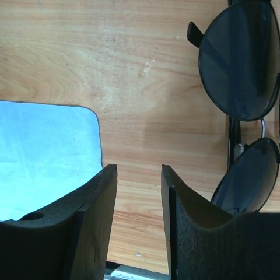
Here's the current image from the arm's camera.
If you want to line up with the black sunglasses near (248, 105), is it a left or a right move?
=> Right
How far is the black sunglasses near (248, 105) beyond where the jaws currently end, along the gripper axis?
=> About 16 mm
